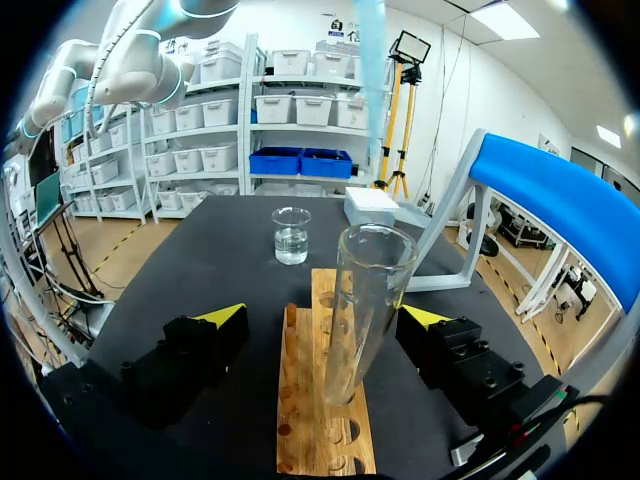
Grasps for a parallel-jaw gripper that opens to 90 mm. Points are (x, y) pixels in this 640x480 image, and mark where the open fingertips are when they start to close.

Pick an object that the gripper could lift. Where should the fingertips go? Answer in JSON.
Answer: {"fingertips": [[266, 232], [315, 232]]}

